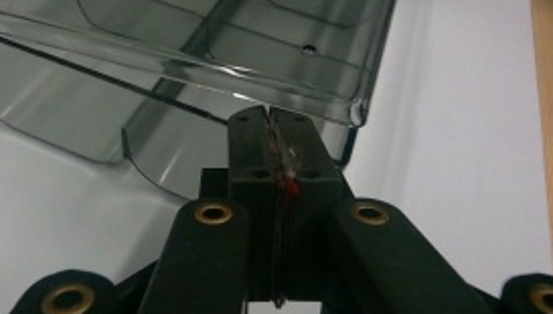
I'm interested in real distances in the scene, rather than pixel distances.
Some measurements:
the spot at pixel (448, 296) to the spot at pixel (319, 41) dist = 16 centimetres
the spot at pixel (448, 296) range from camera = 6 centimetres
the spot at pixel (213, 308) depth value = 5 centimetres
